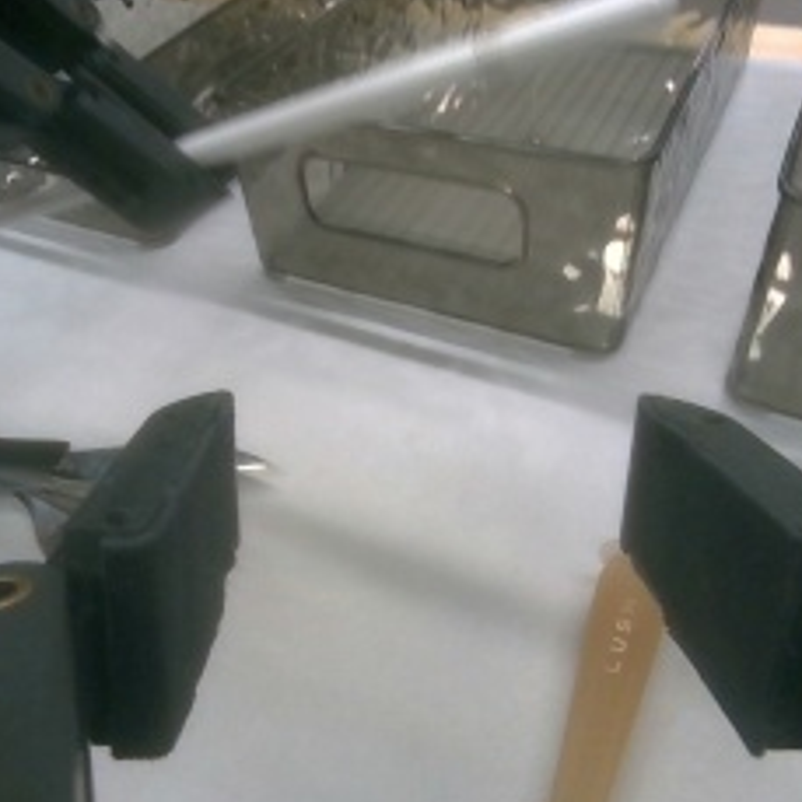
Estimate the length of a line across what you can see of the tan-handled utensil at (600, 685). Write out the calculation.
Actual span: about 1.5 cm
Edges: (574, 679), (642, 696)
Span in the image = sqrt((642 - 574)^2 + (696 - 679)^2) = 70 px
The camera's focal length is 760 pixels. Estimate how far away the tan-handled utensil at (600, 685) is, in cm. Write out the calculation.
Distance = focal length * actual span / span in the image = 760 * 1.5 / 70 = 16.3 cm
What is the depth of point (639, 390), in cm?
25.4
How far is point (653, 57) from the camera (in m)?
0.414
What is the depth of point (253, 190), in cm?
29.0
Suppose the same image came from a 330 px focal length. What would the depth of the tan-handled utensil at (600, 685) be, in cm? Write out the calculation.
Distance = focal length * actual span / span in the image = 330 * 1.5 / 70 = 7.1 cm
